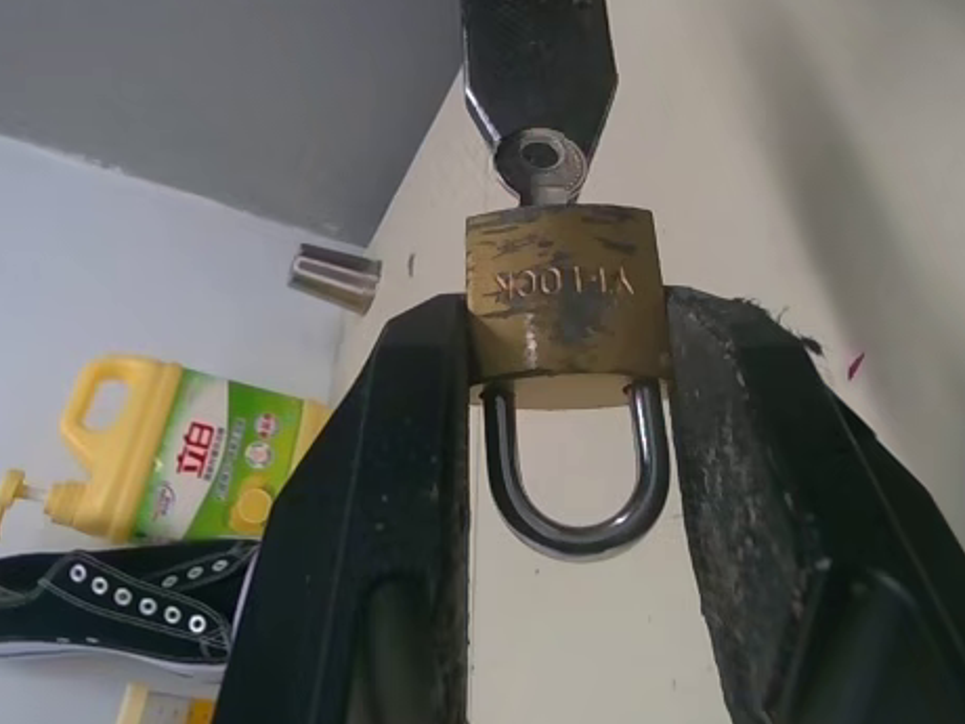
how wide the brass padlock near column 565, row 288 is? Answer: About 0.023 metres.
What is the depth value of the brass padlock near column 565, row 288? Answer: About 0.097 metres.
